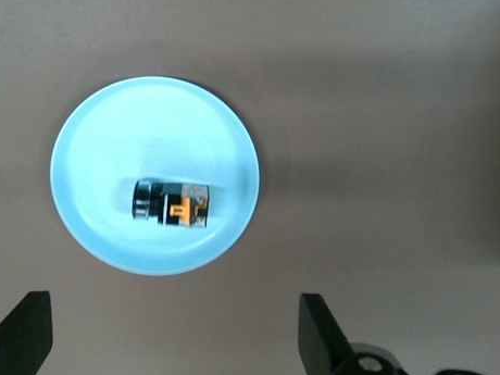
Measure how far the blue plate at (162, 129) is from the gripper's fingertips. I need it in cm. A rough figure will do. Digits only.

23

